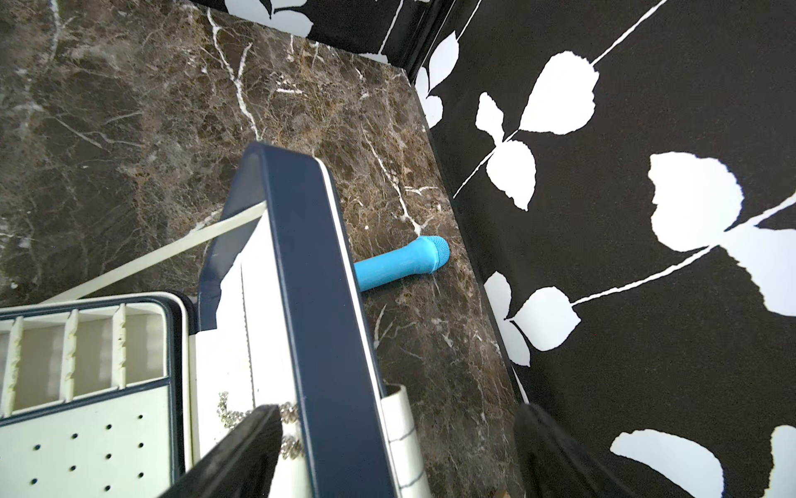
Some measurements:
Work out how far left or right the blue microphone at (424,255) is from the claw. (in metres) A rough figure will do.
right 0.04 m
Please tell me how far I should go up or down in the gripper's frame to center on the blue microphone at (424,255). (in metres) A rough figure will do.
down 0.07 m
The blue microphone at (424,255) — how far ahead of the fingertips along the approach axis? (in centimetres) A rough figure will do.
26 cm
